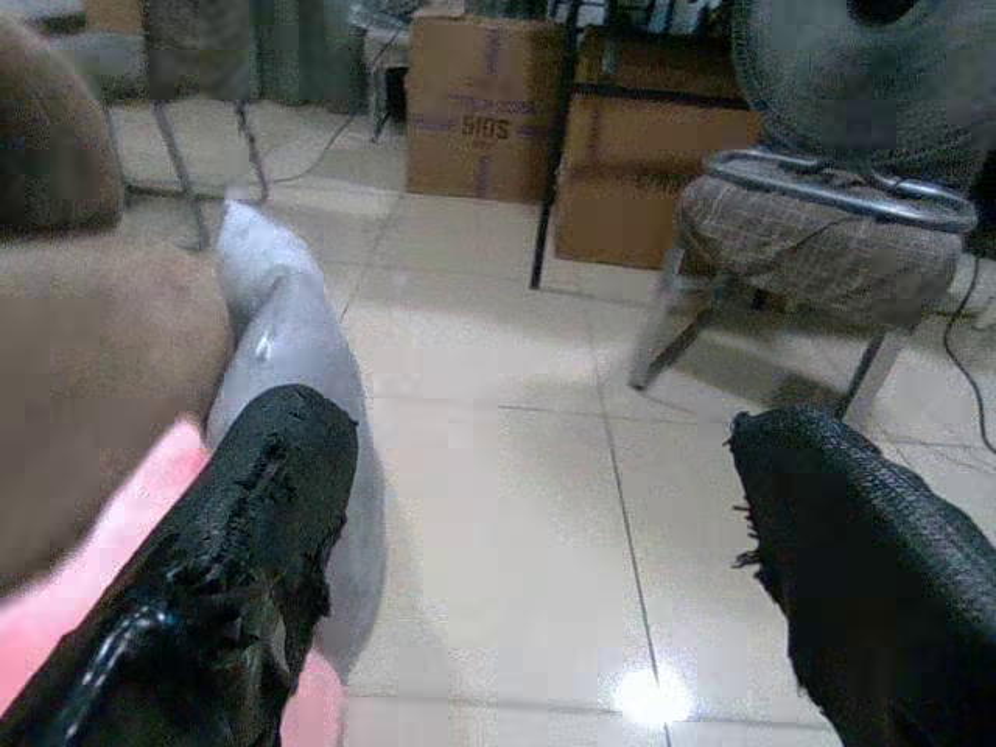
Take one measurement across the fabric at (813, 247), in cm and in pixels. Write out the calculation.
Real span ≈ 14.3 cm
Edges: (801, 301), (824, 205)
Span in pixels = √((824 − 801)² + (301 − 205)²) = 99 px
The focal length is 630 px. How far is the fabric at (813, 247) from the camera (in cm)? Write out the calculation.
Distance = focal length × real span ÷ span in pixels = 630 × 14.3 ÷ 99 = 91.0 cm
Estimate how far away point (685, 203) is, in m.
1.014
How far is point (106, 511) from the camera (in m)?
0.464
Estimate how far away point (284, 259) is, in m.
0.748
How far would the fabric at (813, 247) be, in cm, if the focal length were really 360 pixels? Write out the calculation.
Distance = focal length × real span ÷ span in pixels = 360 × 14.3 ÷ 99 = 52.0 cm
